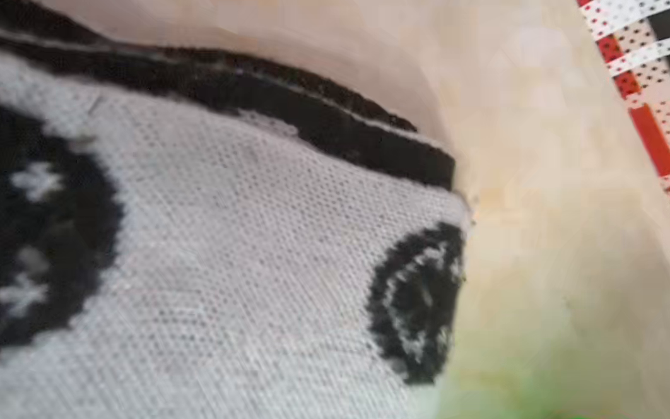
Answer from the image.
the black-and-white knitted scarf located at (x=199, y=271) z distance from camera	14 cm.
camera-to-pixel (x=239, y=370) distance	14 cm.
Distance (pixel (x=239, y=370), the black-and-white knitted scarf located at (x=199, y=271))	3 cm.
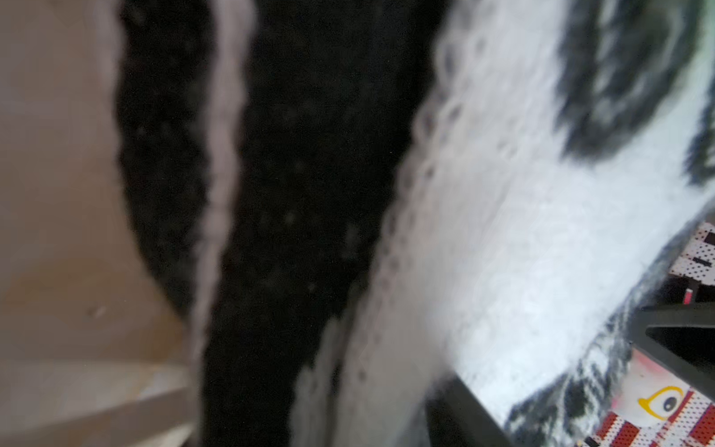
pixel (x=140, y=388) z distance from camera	7 cm.
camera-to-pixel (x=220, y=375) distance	7 cm.
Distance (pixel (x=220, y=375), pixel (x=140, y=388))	2 cm.
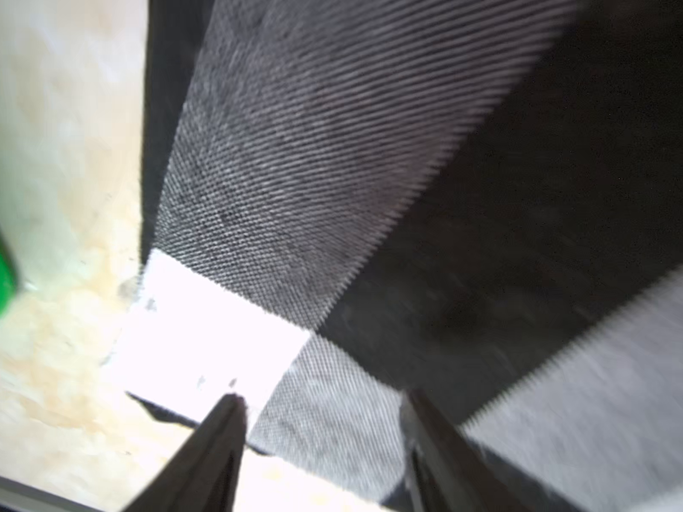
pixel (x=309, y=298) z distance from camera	13 cm.
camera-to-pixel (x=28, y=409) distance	21 cm.
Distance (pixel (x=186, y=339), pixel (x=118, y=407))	11 cm.
